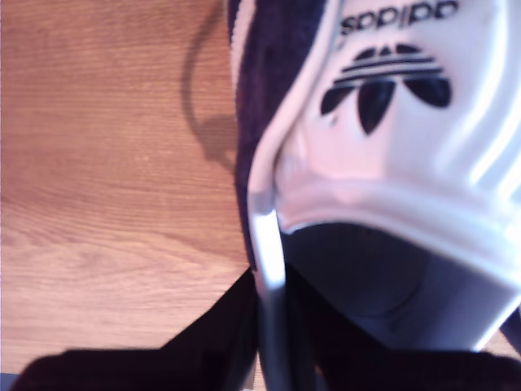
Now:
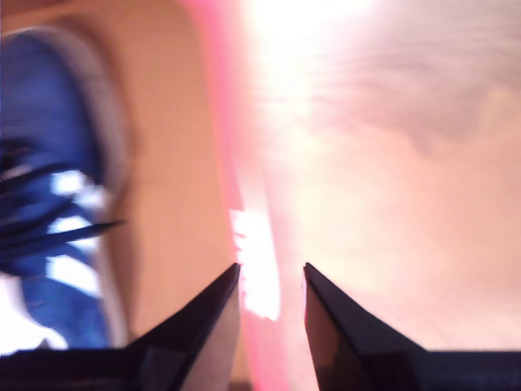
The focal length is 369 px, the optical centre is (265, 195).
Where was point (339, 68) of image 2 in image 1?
out of view
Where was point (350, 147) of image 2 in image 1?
out of view
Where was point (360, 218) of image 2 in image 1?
out of view
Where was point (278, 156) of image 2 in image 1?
out of view
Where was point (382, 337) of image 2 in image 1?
on the gripper
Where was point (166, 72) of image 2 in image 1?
out of view
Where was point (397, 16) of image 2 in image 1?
out of view
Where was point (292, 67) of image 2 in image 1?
out of view
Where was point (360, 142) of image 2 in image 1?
out of view
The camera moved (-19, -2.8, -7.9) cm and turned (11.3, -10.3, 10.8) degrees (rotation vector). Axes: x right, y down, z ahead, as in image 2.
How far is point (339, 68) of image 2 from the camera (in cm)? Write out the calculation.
In image 1: out of view, so can't triangulate
Estimated depth ≈ 23.9 cm
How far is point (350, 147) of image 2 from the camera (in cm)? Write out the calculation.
In image 1: out of view, so can't triangulate
Estimated depth ≈ 25.0 cm
